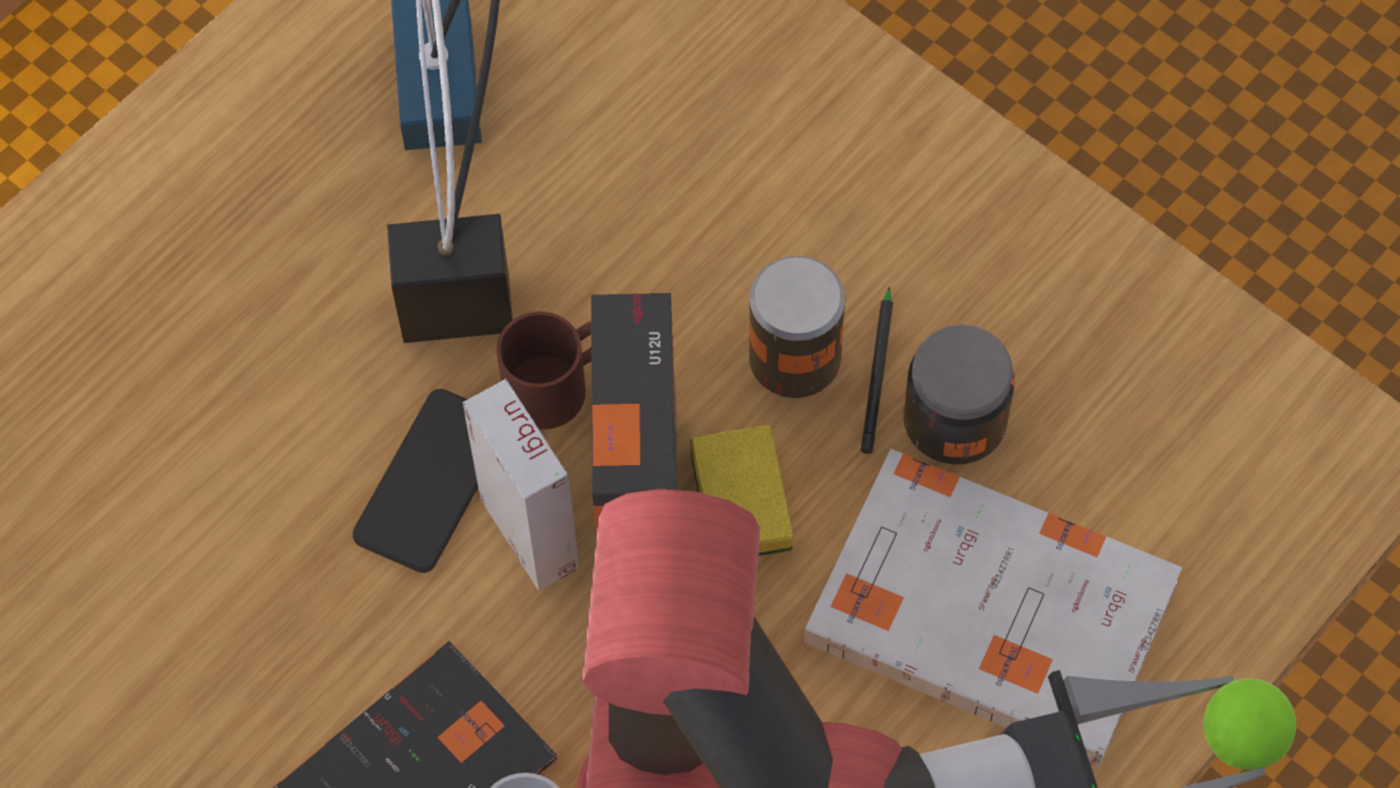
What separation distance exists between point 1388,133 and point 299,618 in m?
1.730

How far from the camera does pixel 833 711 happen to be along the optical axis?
7.511ft

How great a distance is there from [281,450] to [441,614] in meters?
0.193

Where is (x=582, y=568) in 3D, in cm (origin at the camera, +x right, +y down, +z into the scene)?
(-9.1, 13.6, 234.3)

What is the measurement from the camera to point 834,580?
90.77 inches

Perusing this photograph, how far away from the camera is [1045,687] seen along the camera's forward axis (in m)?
2.266

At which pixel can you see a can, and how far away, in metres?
(796,326), 2.310 metres

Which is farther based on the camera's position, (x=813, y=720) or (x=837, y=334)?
(x=837, y=334)

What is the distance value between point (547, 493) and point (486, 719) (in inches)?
7.92

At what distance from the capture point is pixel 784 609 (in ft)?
7.632

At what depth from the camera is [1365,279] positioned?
11.377 feet

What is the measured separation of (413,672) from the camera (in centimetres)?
229.6

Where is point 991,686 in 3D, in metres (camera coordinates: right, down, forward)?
(0.219, 0.220, 2.266)

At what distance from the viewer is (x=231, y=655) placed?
91.12 inches

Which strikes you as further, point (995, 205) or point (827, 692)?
point (995, 205)

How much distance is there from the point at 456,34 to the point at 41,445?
48.1 cm

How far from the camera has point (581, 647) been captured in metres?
2.314

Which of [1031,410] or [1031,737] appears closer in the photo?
[1031,737]

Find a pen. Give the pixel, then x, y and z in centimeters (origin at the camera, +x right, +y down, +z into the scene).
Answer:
(877, 374), at (14.2, -1.6, 240.3)
